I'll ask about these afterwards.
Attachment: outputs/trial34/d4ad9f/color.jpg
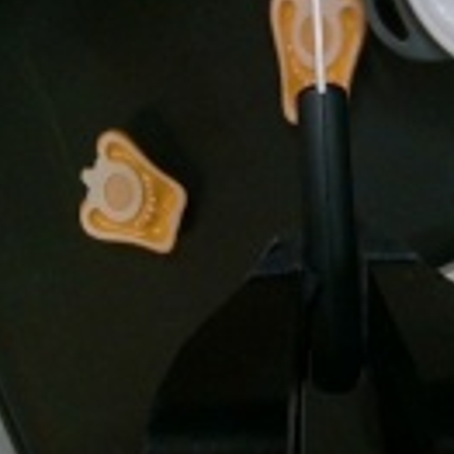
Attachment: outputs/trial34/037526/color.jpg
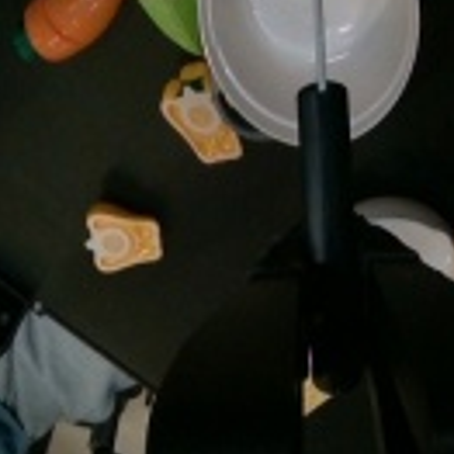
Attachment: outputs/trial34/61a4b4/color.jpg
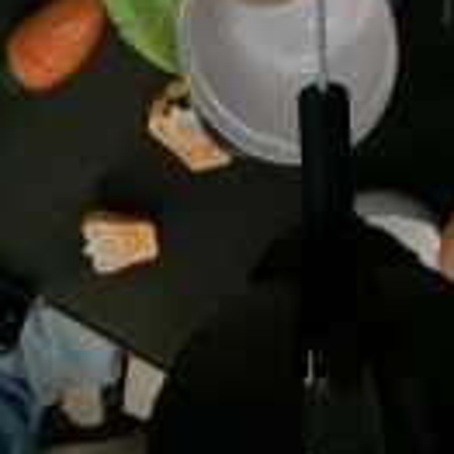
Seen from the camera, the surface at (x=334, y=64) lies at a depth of three hundred thirty-seven millimetres.
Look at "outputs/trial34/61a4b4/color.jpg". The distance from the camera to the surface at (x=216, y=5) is three hundred seventeen millimetres.
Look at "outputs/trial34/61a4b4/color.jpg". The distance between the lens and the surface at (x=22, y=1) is three hundred sixty-eight millimetres.
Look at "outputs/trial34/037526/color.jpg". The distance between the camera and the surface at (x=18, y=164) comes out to four hundred sixty-three millimetres.
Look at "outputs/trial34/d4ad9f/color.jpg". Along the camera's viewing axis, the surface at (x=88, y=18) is three hundred thirty-four millimetres out.
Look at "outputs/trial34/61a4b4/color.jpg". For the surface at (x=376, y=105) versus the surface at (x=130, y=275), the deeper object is the surface at (x=130, y=275).
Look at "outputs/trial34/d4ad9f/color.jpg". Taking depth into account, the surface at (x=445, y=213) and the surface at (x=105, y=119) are two hundred three millimetres apart.
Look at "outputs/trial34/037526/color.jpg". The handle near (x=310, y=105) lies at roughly one hundred eighteen millimetres from the camera.
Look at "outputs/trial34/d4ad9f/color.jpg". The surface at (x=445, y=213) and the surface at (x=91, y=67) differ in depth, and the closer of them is the surface at (x=445, y=213).
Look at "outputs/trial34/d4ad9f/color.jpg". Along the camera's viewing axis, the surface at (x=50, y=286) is three hundred sixty-six millimetres out.
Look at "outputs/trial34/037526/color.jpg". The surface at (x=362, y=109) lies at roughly three hundred seven millimetres from the camera.
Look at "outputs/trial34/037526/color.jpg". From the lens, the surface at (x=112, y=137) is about four hundred twenty-four millimetres away.
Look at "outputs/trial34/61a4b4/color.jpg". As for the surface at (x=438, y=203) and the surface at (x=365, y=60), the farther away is the surface at (x=438, y=203).
